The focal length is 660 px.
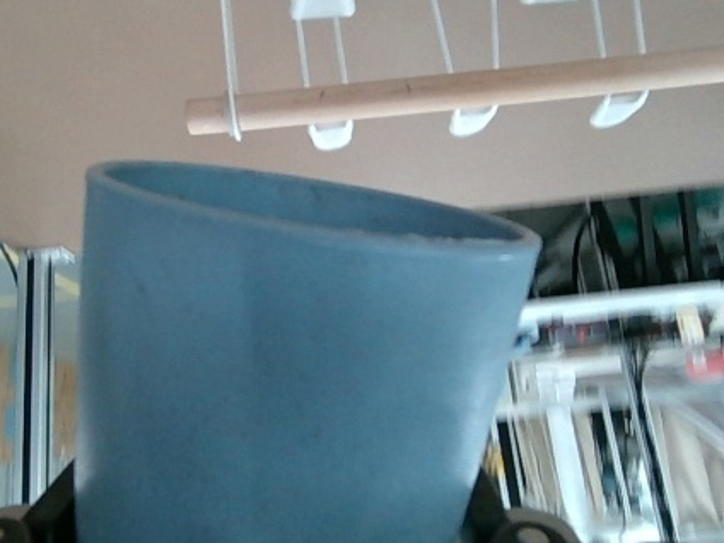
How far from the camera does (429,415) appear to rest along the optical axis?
0.093 metres

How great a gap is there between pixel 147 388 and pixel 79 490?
32mm

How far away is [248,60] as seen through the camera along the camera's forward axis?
513mm

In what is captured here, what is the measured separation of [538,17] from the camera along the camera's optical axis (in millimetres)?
509

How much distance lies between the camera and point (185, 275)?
3.18 inches

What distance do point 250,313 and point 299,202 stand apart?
6.6 centimetres

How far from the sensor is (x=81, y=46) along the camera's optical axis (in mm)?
467

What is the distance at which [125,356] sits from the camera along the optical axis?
8.9 cm

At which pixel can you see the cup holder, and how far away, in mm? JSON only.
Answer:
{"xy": [485, 93], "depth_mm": 250}

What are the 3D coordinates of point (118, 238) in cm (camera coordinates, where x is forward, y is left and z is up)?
(8.5, 3.2, 0.4)

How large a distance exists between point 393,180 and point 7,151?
1.393ft

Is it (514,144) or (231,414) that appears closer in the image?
(231,414)

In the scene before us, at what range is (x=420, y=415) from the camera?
92mm

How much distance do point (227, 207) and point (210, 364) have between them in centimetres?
5.9

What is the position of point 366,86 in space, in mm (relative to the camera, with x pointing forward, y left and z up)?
(247, -1, 70)

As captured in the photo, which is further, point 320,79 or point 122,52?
point 320,79

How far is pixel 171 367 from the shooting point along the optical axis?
8.5 centimetres

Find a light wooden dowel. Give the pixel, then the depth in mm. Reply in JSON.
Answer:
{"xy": [518, 87], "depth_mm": 250}
